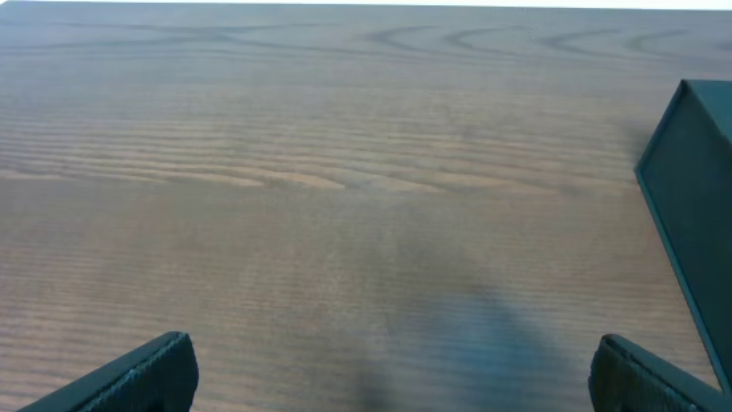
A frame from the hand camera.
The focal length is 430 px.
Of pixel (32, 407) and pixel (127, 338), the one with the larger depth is pixel (127, 338).
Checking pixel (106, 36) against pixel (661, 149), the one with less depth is pixel (661, 149).
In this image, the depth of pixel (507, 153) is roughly 34.5 cm.
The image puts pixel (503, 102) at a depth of 39.6 cm.
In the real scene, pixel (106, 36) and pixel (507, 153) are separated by 48.5 cm, point to point.
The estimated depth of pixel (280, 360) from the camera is 23.5 cm.
